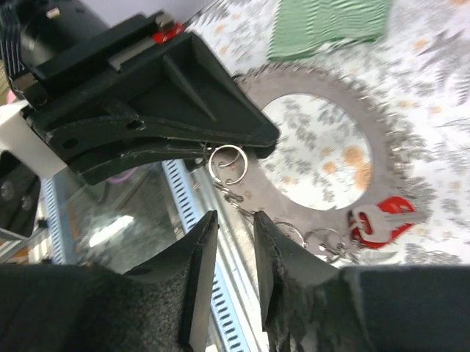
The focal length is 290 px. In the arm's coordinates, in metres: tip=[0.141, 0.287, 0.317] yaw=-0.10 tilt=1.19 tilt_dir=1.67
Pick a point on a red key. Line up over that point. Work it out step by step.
Red key: at (395, 204)
Going straight down, the gripper lands at: (334, 243)
Error right in the image ≈ 0.076 m
Error up in the image ≈ 0.010 m
Image right, in the arm's axes = (cos(yaw), sin(yaw)) = (cos(-0.10), sin(-0.10)) = (0.995, -0.100)
Image up, in the arm's axes = (-sin(yaw), cos(yaw)) = (0.100, 0.995)
Move = error right * image right + error up * image up = 0.076 * (0.995, -0.100) + 0.010 * (0.100, 0.995) = (0.077, 0.002) m
Target = tip + move = (0.141, 0.287) + (0.077, 0.002) = (0.218, 0.289) m
Distance to move = sqrt(0.077^2 + 0.002^2) = 0.077 m
Lined up already (within 0.02 m)? 0.077 >= 0.02, so no
